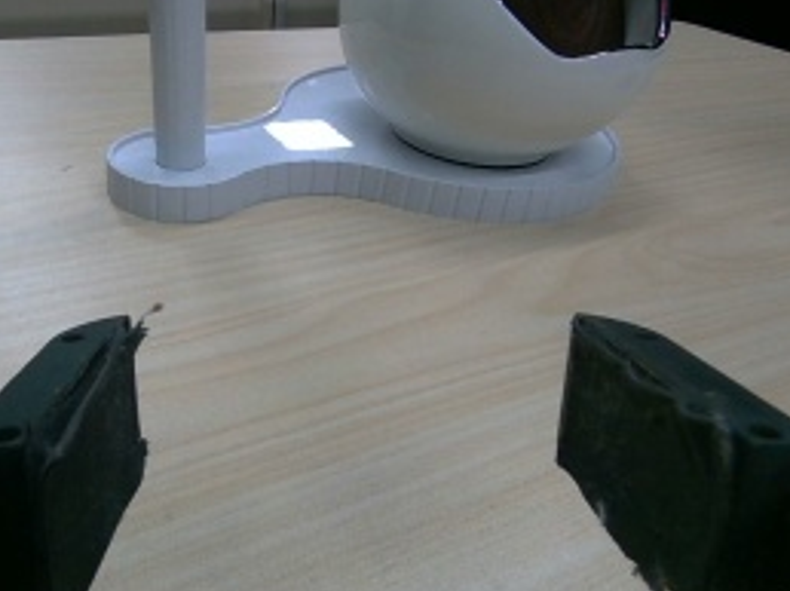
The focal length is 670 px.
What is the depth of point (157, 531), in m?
0.147
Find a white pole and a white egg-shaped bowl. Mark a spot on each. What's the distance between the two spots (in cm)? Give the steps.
White pole: at (179, 87), depth ≈ 24.3 cm
White egg-shaped bowl: at (491, 102), depth ≈ 24.9 cm
Difference across the image ≈ 11.6 cm
Depth difference = 24.9 − 24.3 = 0.6 cm
Distance = √(difference across the image² + depth difference²) = √(11.6² + 0.6²) = 11.6 cm
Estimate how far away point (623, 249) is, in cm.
27.7
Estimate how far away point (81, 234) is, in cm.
24.4
